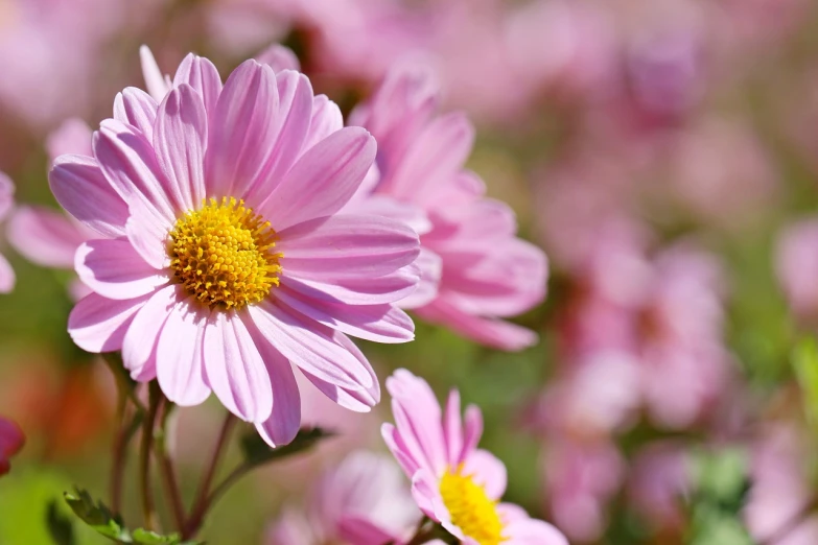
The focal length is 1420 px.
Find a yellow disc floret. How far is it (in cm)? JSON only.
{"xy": [225, 254], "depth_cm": 18.2}
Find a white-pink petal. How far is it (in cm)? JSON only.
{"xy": [347, 247], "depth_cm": 18.1}
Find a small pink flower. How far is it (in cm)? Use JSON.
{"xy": [235, 242], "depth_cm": 18.4}
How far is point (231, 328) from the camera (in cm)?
17.8
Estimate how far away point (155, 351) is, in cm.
16.7
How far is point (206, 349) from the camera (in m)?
0.17
